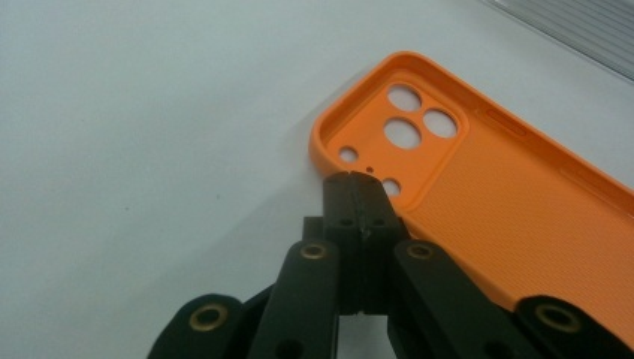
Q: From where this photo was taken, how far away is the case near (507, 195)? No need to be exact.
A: 120 millimetres
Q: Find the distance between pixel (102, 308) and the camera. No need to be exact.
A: 90 millimetres
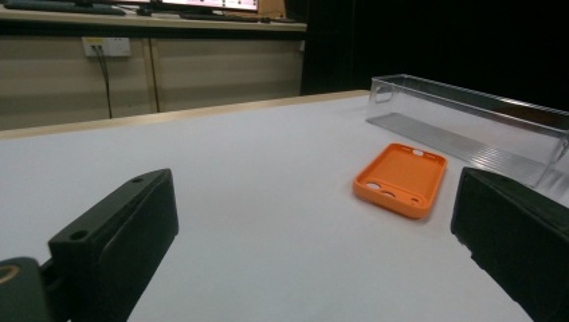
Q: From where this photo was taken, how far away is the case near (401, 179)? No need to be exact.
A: 331 millimetres
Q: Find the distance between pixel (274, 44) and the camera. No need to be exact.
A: 1739 millimetres
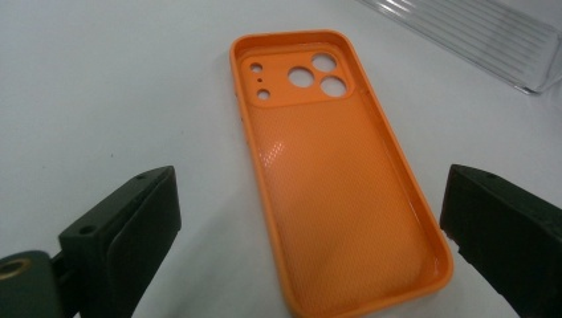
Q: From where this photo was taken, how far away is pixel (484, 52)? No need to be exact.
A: 214 millimetres
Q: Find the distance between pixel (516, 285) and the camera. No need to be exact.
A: 66 millimetres
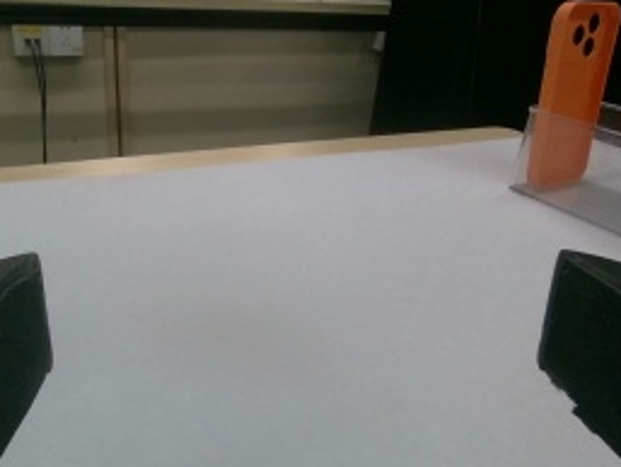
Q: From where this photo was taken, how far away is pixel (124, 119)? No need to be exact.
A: 1491 millimetres
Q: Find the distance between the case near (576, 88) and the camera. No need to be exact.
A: 478 millimetres
